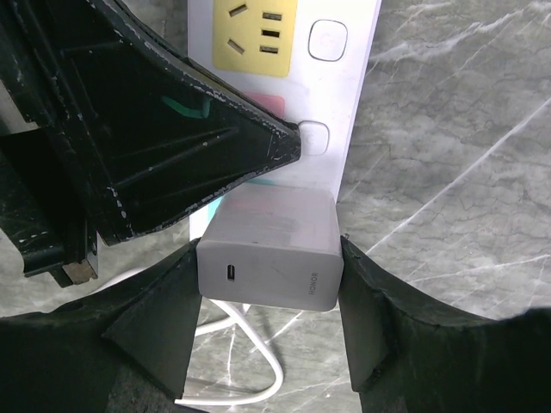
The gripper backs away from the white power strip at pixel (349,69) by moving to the left.
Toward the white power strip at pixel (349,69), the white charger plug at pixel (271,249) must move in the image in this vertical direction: up.
